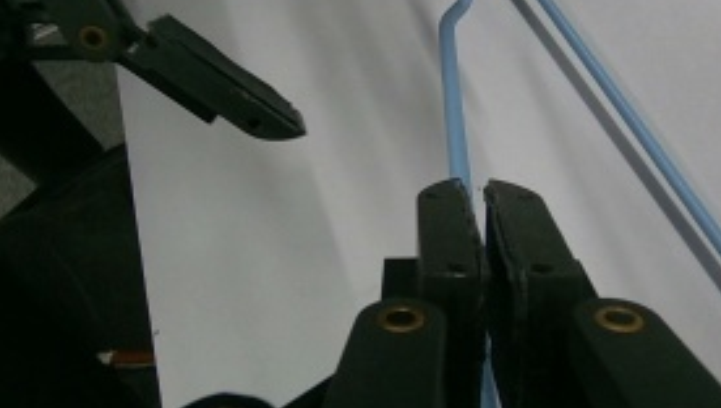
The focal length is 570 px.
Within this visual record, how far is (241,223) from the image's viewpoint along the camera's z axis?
0.20 metres

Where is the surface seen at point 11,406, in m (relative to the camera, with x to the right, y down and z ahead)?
(-0.131, 0.077, 0.232)

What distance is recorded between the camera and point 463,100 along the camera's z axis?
0.619 feet

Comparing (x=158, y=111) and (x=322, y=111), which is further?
(x=158, y=111)

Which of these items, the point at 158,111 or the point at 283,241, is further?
the point at 158,111

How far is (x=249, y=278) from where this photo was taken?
18.5 centimetres

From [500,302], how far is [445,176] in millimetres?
101

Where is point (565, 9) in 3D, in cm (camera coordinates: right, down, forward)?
(7.2, -6.9, 19.1)

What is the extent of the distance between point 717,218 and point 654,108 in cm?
3.9

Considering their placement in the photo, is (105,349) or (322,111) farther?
(105,349)

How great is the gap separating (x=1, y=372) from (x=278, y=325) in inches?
5.30

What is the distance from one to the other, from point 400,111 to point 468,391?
0.430 ft

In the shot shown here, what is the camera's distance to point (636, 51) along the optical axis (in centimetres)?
17.7

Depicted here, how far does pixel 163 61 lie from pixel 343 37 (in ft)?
0.29

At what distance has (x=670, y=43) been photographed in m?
0.17

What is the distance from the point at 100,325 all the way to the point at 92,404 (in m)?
0.04

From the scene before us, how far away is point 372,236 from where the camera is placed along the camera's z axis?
179 mm

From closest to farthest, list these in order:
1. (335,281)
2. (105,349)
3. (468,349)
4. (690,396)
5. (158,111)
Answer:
(690,396) → (468,349) → (335,281) → (158,111) → (105,349)

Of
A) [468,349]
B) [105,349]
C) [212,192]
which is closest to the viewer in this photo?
[468,349]

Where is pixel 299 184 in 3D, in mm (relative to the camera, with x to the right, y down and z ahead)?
(-20, -7, 194)

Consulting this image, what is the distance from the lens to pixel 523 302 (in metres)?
0.07

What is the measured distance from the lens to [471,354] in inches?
3.00

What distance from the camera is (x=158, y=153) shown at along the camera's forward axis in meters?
0.22
